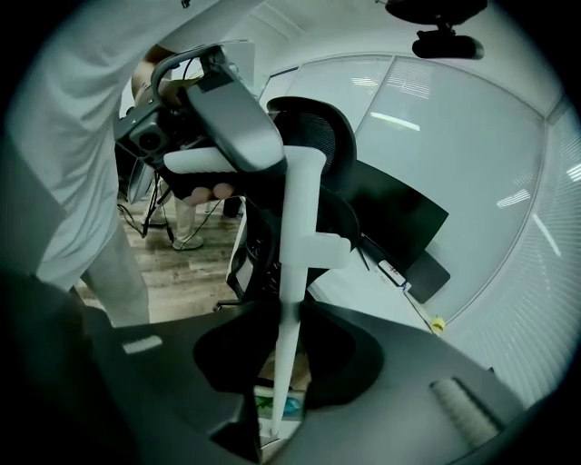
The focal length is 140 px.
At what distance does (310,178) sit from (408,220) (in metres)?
0.762

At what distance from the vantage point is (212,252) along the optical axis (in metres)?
1.302

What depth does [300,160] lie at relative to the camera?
0.276 feet

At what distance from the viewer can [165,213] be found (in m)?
1.389

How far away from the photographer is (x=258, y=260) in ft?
1.604

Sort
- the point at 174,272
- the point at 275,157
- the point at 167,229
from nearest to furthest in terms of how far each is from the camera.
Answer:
the point at 275,157, the point at 174,272, the point at 167,229

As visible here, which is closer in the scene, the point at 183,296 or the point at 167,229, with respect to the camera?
the point at 183,296

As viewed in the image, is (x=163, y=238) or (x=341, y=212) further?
(x=163, y=238)

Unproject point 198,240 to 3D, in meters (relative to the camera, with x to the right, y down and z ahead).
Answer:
(-0.971, 0.076, 1.328)

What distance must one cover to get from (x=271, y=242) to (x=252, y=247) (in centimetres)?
12.5

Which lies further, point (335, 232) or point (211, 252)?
point (211, 252)

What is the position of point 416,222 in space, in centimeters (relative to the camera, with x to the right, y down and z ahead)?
(63.7, -5.1, 53.7)

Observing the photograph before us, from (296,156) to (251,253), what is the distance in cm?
45.7

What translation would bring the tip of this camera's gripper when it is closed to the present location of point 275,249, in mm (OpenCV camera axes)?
(-44, 12, 437)

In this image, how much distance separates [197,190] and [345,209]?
21.7cm

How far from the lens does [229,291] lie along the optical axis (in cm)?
105.2

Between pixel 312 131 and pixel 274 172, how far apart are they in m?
0.260

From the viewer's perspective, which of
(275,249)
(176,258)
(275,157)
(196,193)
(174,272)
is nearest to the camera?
(275,157)

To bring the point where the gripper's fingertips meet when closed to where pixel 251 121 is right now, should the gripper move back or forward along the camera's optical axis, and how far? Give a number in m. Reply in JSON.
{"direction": "back", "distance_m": 0.051}

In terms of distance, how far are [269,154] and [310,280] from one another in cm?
36.2

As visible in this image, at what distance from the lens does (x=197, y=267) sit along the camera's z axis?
108.7cm

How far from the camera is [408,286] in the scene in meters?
0.615

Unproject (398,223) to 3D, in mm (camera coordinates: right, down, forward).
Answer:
(572, -48, 597)

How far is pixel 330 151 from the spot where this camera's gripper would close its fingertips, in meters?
0.286

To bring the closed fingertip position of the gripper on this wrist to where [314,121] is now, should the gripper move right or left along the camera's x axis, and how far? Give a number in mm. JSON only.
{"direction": "right", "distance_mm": 60}

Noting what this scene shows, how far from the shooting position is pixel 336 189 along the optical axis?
0.890 ft

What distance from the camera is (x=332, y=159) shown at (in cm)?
26.0
